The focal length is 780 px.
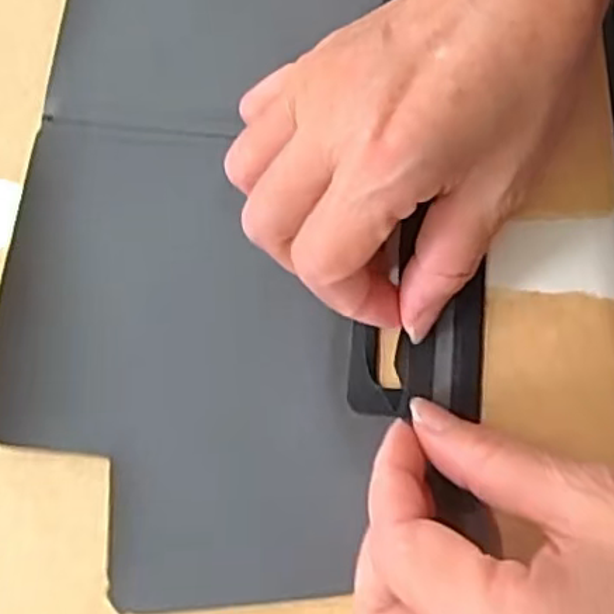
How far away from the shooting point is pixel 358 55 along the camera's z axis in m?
0.22

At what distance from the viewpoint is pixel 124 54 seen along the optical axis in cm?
29.0

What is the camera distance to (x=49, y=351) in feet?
0.88

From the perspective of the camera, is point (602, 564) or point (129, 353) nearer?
point (602, 564)

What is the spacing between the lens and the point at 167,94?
287 mm

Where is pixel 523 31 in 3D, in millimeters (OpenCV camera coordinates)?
(62, -78, 209)

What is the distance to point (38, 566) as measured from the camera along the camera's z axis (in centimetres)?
27.4

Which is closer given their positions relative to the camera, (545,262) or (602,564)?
(602,564)

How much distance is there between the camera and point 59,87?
0.29m

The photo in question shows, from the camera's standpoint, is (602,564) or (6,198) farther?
(6,198)

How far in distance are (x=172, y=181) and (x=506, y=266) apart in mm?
123

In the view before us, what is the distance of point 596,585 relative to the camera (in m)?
0.20

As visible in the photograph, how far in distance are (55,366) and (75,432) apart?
0.87 inches

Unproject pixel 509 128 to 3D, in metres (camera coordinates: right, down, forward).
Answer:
(0.058, -0.052, 0.218)

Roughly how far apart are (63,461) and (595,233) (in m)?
0.20

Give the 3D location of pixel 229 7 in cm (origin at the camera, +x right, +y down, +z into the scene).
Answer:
(-3.1, -11.8, 29.3)

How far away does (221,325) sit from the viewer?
10.81 inches

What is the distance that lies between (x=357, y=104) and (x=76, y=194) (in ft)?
0.38

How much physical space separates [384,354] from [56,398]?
108 mm

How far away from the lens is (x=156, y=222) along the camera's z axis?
0.904ft

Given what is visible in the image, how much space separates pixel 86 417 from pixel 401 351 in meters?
0.11
